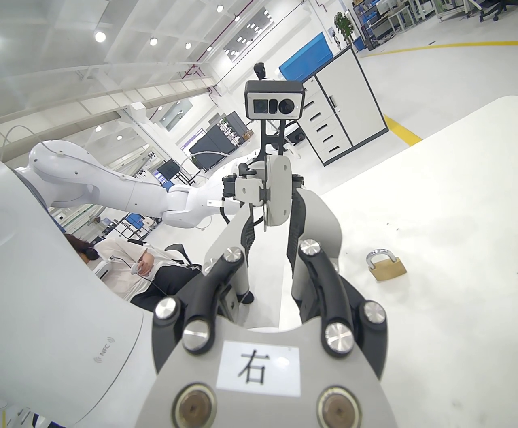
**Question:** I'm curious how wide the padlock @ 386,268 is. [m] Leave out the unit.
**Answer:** 0.045

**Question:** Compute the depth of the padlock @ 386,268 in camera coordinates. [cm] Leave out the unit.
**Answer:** 27.9

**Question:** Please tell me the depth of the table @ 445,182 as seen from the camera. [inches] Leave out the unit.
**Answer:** 13.1

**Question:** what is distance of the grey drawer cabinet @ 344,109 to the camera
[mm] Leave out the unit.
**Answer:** 2020

